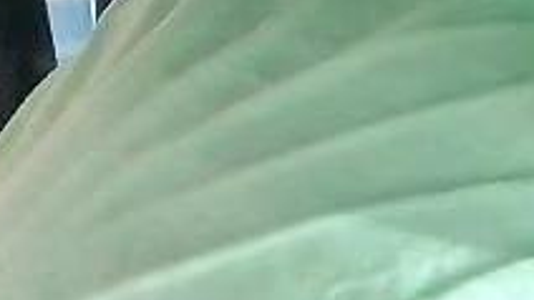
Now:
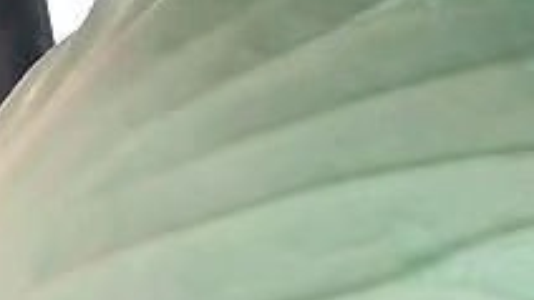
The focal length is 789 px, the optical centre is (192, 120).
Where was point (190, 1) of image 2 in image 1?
moved
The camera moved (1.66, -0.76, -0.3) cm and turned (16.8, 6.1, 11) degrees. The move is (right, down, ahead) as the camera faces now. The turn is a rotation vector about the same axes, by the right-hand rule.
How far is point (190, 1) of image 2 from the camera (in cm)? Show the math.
In image 1: it moved, so can't triangulate
Depth by eye: about 9.8 cm
